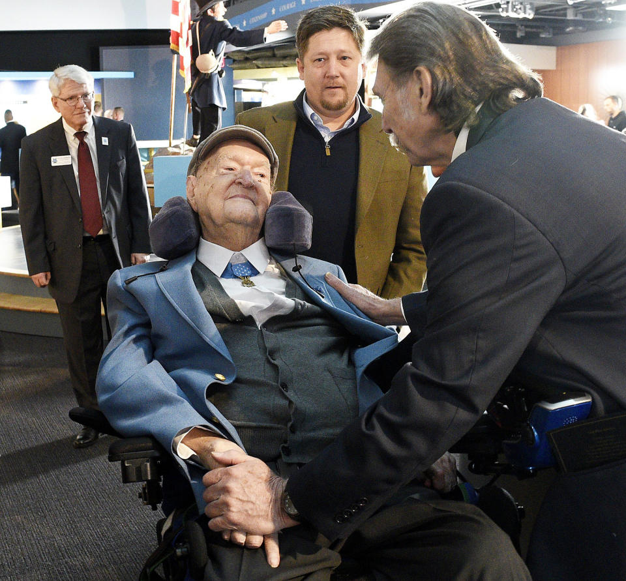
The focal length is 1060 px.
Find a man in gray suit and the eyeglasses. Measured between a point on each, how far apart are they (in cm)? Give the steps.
Man in gray suit: at (82, 218), depth: about 431.7 cm
Eyeglasses: at (75, 99), depth: about 432.2 cm
Difference across the image: about 48.9 cm
Depth difference = 432.2 - 431.7 = 0.5 cm
Distance = sqrt(difference across the image^2 + depth difference^2) = sqrt(48.9^2 + 0.5^2) = 48.9 cm
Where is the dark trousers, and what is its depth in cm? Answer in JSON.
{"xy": [88, 318], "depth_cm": 438.9}
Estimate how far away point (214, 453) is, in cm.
259.7
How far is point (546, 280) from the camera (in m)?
2.249
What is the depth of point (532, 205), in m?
2.248
